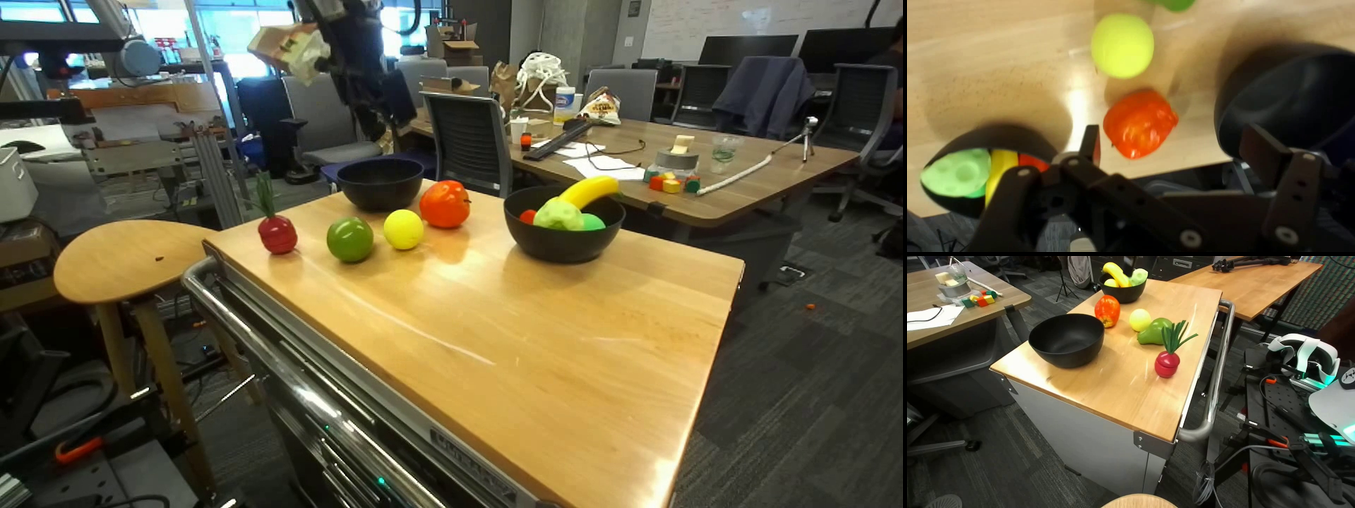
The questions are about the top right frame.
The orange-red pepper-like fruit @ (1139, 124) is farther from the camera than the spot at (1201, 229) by 20.6 cm.
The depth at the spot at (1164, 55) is 29.1 cm.
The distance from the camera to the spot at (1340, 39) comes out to 30.2 cm.
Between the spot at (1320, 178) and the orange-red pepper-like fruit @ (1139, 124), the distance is 19.3 cm.
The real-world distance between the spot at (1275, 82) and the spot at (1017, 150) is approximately 32.8 cm.
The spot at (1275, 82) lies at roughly 33.5 cm from the camera.
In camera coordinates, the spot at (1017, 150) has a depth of 27.8 cm.
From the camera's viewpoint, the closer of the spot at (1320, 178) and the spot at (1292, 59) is the spot at (1320, 178).
